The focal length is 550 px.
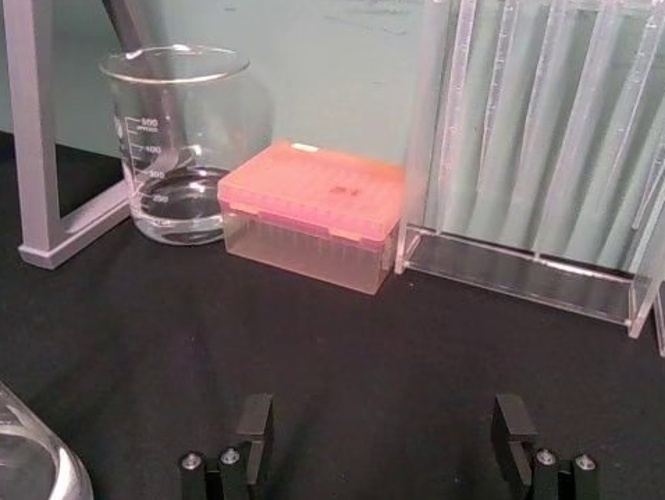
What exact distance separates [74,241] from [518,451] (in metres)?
0.32

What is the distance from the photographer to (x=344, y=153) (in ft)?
1.30

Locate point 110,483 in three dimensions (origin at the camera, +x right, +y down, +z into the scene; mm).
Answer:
(-93, 98, 235)

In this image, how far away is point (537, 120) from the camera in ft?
1.13

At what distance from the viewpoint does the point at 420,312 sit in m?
0.33

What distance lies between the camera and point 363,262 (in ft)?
1.11

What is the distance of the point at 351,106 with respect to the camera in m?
0.40

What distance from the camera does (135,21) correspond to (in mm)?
380

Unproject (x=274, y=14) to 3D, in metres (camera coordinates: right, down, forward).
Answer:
(-0.040, -0.165, 0.382)

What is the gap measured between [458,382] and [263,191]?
16.6 cm

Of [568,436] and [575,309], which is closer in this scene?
[568,436]

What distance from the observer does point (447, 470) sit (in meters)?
0.24

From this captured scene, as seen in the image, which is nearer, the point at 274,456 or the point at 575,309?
the point at 274,456

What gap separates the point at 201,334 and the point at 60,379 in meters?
0.07

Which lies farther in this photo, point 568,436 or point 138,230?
point 138,230

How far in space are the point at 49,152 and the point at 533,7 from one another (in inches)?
11.91

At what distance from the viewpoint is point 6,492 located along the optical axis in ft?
0.69

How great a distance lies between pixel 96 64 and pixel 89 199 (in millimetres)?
119

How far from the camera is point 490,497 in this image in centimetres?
23.0

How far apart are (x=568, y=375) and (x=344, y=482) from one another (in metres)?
0.14

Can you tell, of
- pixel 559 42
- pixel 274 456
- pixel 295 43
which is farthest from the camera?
pixel 295 43

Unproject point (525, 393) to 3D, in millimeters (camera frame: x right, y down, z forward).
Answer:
(99, 74, 279)

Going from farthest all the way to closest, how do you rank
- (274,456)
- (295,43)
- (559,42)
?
(295,43) > (559,42) > (274,456)
